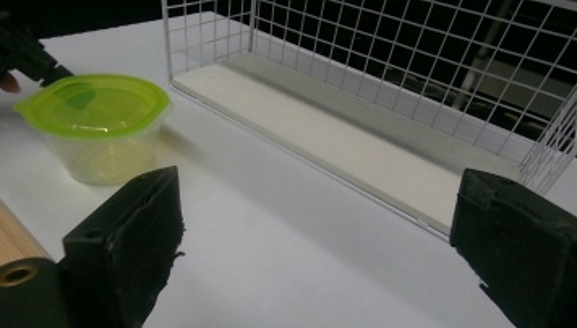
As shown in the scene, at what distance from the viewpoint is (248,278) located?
246 mm

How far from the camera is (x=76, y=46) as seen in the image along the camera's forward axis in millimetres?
510

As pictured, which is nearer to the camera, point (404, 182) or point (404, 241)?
point (404, 241)

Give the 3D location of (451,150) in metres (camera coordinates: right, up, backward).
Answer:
(0.181, 0.015, -0.395)

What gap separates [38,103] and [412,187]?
0.328 m

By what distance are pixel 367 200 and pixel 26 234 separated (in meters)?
0.280

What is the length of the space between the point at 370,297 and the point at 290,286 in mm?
57

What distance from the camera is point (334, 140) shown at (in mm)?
380

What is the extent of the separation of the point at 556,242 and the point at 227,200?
0.261 m

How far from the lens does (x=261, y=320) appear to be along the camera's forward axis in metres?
0.223

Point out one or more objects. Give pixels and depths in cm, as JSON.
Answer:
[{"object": "container", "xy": [101, 127], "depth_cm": 26.9}]

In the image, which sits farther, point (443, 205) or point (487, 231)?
point (443, 205)

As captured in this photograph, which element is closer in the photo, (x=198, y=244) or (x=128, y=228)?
(x=128, y=228)

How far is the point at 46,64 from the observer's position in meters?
0.311

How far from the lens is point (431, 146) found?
396 mm

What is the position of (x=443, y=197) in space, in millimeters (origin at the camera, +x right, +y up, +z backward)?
(143, -31, -327)

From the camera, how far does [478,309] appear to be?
25.2 centimetres

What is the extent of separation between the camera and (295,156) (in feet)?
1.205
